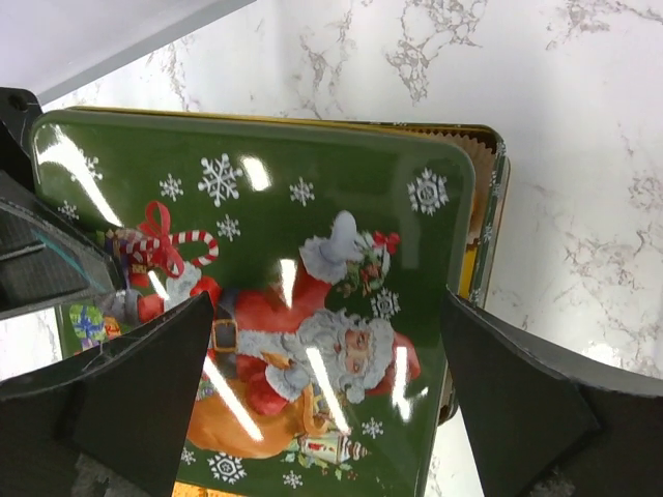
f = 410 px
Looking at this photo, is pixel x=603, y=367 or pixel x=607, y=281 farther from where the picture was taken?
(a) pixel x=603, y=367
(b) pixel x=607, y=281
(b)
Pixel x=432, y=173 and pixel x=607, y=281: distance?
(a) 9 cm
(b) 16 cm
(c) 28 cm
(b)
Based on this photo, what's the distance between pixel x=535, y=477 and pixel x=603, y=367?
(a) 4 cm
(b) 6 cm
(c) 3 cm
(c)
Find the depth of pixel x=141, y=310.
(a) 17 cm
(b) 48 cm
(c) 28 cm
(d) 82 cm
(a)
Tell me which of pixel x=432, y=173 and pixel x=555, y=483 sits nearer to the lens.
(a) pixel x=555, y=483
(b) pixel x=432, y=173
(a)
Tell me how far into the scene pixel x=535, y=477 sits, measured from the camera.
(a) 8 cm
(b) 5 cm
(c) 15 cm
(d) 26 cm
(a)
